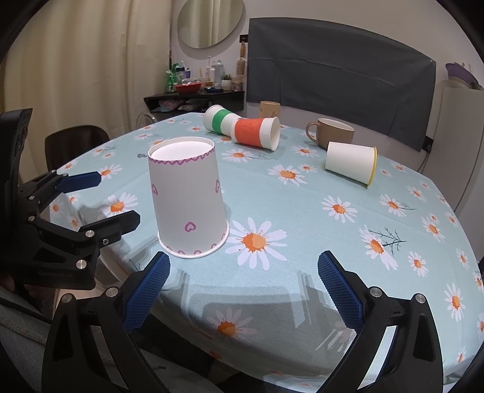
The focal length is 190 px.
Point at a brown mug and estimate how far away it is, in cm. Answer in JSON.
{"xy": [330, 130], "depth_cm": 37.2}
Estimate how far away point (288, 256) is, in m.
0.17
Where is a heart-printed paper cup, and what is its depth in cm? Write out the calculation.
Pixel: (192, 224)
Edge pixels: (153, 202), (221, 192)
Apparent size = √((221 - 153)² + (202 - 192)²) = 69 px
Real size ≈ 5.7 cm
Depth = focal length × real size / apparent size = 190 × 5.7 / 69 = 15.7 cm
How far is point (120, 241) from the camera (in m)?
0.17
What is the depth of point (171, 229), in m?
0.15
